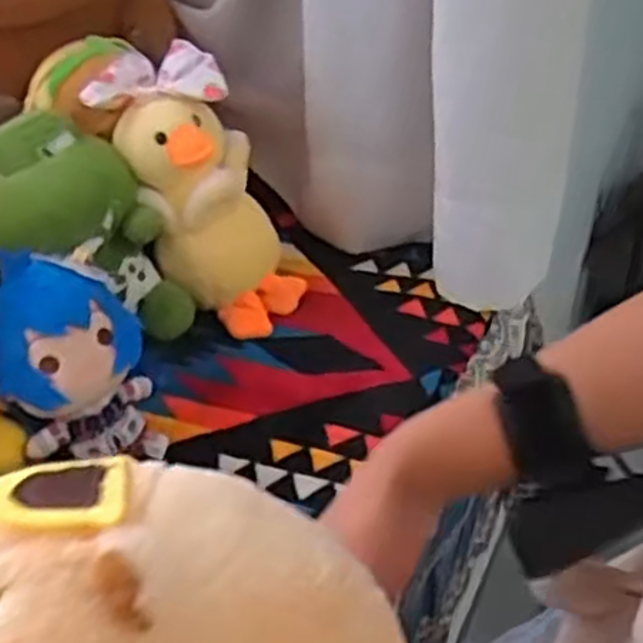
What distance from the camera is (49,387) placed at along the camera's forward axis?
63.9 centimetres

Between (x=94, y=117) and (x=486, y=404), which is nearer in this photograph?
(x=486, y=404)

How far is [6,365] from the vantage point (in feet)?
2.121

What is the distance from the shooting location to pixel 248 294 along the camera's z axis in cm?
77.9

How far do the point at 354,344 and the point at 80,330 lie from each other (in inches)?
9.50

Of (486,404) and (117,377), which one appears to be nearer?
(486,404)

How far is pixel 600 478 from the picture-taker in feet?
1.385

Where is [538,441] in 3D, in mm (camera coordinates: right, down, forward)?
(103, 57, 420)

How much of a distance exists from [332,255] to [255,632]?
61.2 centimetres

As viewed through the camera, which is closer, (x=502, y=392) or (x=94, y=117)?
(x=502, y=392)

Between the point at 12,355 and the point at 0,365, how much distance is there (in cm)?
1.3

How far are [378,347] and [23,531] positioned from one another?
0.513m

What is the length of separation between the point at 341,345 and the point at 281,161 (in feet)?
0.741

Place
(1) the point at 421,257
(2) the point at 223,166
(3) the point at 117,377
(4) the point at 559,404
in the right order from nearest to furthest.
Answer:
(4) the point at 559,404, (3) the point at 117,377, (2) the point at 223,166, (1) the point at 421,257

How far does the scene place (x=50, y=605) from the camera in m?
0.262

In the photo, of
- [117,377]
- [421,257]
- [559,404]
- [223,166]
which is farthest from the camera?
[421,257]

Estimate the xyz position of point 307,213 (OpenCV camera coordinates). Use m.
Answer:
(-0.014, -0.107, 0.861)

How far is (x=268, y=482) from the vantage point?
26.74 inches

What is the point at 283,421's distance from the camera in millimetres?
718

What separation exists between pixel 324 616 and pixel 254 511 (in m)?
0.045

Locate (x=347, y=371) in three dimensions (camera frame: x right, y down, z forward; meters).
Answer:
(0.022, 0.042, 0.751)

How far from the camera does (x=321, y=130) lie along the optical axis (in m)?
0.769

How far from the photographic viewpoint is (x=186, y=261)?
2.485 feet
